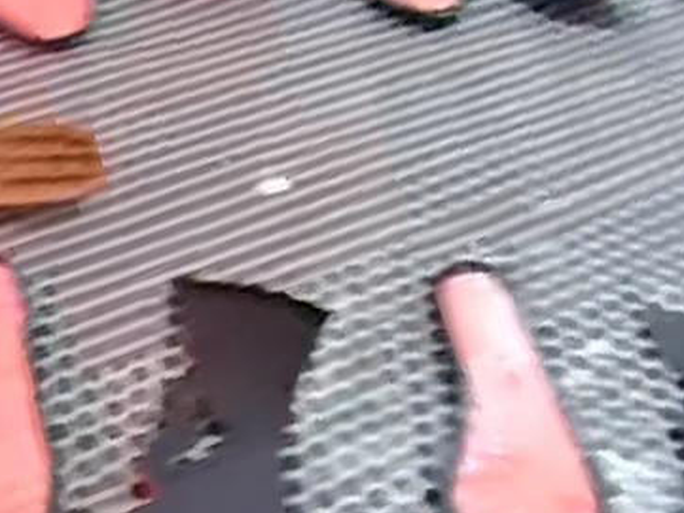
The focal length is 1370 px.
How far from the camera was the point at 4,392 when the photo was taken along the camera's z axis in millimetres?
662

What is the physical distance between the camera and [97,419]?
68.4 centimetres

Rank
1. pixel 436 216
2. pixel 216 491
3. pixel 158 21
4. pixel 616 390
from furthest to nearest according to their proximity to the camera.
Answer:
pixel 158 21 > pixel 436 216 > pixel 616 390 > pixel 216 491

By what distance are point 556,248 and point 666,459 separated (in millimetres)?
170

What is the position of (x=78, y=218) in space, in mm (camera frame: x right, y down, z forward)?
(-150, -22, 776)

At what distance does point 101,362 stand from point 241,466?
100 mm

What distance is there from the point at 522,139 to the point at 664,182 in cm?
9.2

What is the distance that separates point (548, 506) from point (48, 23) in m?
0.486

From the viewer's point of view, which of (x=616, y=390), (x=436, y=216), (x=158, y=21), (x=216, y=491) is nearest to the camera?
(x=216, y=491)

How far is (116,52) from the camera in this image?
35.38 inches

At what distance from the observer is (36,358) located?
69.9 centimetres

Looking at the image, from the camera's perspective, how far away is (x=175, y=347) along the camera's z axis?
0.722m

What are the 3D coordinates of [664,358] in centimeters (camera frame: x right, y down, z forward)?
(17.2, 5.5, 74.9)

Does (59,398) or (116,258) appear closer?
(59,398)

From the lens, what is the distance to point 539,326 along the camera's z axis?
765 millimetres

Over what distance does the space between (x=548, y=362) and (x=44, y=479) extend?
0.908 ft

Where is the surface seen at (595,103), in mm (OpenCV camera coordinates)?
(169, -102, 935)

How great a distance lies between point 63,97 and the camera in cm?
85.8

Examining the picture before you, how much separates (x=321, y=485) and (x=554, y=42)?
1.448 feet

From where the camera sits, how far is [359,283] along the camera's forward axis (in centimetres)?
77.2

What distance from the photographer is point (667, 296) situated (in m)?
0.794

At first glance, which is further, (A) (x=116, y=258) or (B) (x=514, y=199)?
(B) (x=514, y=199)

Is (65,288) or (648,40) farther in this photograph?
(648,40)
